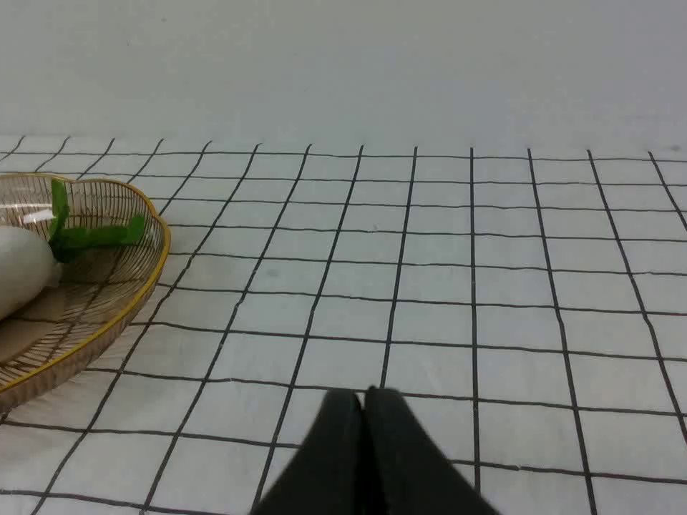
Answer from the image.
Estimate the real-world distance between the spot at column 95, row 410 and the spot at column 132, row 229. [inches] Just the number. 5.8
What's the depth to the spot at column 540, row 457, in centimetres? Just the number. 29.4
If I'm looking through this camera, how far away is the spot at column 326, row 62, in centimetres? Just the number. 54.0
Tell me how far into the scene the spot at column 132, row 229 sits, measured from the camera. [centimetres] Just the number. 44.1
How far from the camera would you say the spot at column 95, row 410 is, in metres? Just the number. 0.333
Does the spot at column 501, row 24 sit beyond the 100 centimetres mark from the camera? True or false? False
